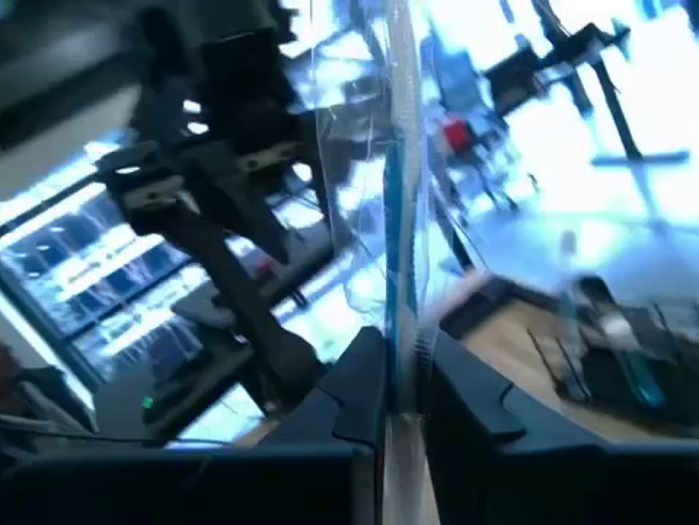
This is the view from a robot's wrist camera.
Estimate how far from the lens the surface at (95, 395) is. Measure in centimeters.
Approximately 132.7 centimeters.
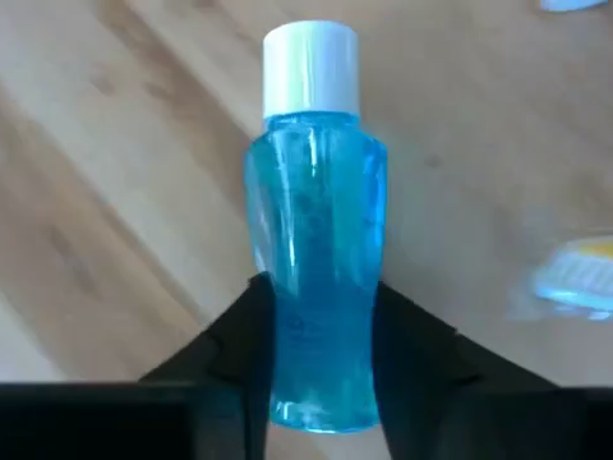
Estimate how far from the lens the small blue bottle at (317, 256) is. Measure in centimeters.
Approximately 9.4 centimeters.
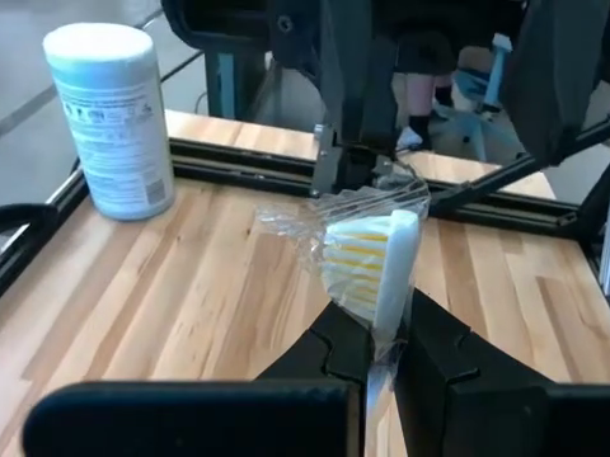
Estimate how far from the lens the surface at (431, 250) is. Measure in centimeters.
Approximately 57.2 centimeters.
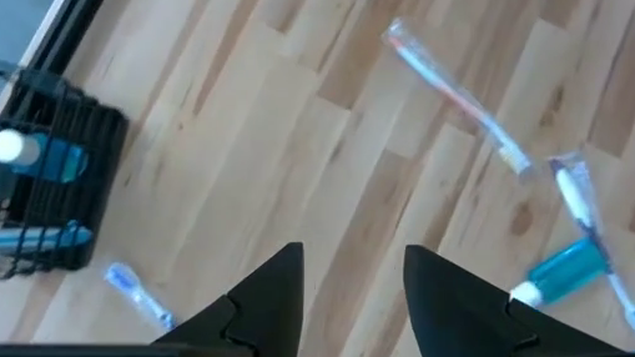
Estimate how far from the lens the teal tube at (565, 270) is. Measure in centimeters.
Approximately 37.3 centimeters.
